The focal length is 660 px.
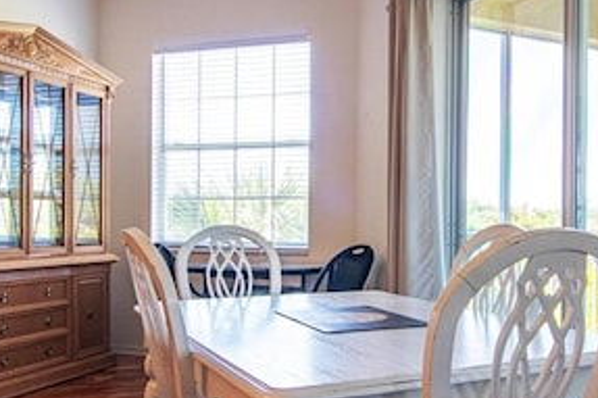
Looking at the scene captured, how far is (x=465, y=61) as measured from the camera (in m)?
3.71

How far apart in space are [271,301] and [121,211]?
9.21ft

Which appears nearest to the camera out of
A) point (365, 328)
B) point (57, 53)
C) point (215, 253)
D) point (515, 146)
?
point (365, 328)

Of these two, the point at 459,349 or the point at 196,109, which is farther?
the point at 196,109

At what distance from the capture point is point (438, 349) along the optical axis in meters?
1.10

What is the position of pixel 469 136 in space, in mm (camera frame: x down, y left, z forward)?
(-354, -982, 3675)

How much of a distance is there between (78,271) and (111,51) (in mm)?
1756

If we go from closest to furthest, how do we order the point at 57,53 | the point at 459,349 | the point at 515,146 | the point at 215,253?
the point at 459,349, the point at 215,253, the point at 515,146, the point at 57,53

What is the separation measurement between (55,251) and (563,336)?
355 cm

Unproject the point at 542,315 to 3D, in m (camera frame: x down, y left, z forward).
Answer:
(0.22, -0.45, 1.16)

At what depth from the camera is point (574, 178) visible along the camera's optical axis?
9.14ft

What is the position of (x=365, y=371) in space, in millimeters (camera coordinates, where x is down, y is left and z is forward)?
(346, -136, 1289)

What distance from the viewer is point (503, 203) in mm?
3422

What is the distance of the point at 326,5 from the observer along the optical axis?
4.50m

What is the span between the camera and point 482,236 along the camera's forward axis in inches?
80.5

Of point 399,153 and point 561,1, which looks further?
point 399,153

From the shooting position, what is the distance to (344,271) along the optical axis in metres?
3.97

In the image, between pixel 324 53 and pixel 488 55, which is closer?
pixel 488 55

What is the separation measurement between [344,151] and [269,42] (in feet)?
3.10

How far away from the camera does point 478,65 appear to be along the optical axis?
12.0 feet

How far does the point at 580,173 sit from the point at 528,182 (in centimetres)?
43

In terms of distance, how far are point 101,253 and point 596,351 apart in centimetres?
373

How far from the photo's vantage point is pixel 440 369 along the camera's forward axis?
1.11 meters
